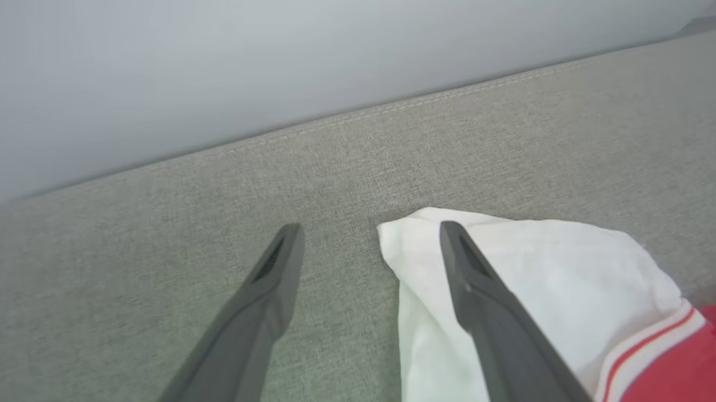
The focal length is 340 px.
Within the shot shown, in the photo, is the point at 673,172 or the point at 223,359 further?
the point at 673,172

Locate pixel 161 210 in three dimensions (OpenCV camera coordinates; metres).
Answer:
(-0.105, 0.005, 0.188)

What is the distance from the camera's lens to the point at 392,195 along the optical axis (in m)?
0.190

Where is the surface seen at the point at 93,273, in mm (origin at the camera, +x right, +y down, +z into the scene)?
(-132, 36, 177)

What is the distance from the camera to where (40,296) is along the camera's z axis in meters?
0.174

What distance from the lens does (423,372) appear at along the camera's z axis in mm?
160

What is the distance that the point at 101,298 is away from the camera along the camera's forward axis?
17.3 cm

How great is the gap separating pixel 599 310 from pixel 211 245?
0.651 ft

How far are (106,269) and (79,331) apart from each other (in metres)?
0.030

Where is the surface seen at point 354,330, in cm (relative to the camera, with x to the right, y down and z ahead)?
(-0.2, 6.2, 16.8)

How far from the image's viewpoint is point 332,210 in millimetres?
188

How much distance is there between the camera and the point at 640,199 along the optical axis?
0.191 m

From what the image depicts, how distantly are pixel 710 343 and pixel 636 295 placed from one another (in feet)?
0.150

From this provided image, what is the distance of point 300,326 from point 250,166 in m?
0.091

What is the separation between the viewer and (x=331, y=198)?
0.191m

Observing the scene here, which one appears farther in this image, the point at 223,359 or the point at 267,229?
the point at 267,229

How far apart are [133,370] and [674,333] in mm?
262

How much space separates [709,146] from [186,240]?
12.96 inches

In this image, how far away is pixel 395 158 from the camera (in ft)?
0.655

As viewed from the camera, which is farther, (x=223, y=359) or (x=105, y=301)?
(x=105, y=301)

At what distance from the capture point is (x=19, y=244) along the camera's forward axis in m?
0.182
